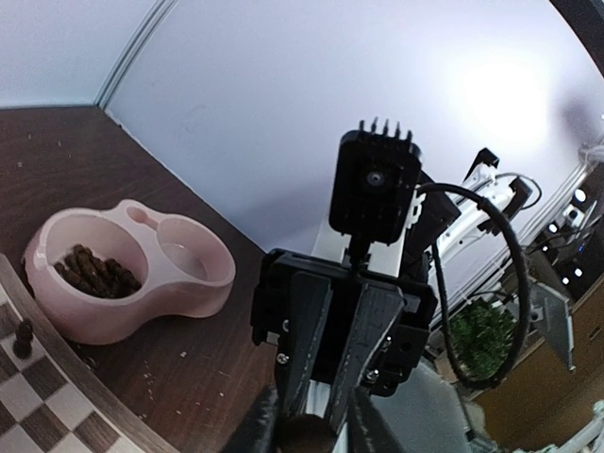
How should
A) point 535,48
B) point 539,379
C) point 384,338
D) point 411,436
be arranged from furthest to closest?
point 539,379 > point 535,48 > point 411,436 > point 384,338

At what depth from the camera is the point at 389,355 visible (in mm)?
170

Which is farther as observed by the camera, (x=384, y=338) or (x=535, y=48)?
(x=535, y=48)

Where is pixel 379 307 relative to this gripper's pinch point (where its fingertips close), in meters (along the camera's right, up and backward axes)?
(0.031, 0.020, -0.051)

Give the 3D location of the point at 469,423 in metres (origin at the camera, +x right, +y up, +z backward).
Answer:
(0.442, -0.522, -0.706)

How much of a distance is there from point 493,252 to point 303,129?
1.783ft

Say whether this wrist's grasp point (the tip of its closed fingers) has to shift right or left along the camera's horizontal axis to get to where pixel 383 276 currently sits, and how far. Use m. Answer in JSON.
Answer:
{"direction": "right", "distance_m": 0.041}

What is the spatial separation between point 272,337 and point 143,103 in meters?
0.72

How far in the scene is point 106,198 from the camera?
0.42m

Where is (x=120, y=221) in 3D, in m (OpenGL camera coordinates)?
(-0.233, 0.018, -0.341)

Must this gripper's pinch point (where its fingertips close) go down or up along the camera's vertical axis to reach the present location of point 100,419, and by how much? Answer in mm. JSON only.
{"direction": "down", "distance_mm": 93}

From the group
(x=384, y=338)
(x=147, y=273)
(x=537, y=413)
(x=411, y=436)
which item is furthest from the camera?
(x=537, y=413)

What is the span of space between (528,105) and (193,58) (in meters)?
0.79

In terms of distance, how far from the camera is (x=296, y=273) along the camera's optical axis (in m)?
0.16

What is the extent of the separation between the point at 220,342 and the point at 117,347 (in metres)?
0.15

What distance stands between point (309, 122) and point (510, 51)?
508 mm

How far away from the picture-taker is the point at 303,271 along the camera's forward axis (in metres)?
0.16

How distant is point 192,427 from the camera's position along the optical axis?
0.873ft

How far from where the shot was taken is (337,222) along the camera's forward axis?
15.2 cm

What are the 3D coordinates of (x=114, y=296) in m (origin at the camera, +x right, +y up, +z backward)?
(-0.211, -0.065, -0.294)

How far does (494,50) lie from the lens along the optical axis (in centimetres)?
55.5

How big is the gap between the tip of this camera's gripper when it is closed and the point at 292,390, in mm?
17

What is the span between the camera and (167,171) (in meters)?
0.64

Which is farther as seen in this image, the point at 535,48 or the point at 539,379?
the point at 539,379

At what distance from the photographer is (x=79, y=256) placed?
29.5cm

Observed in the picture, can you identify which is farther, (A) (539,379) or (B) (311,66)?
(A) (539,379)

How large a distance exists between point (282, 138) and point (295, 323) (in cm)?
58.7
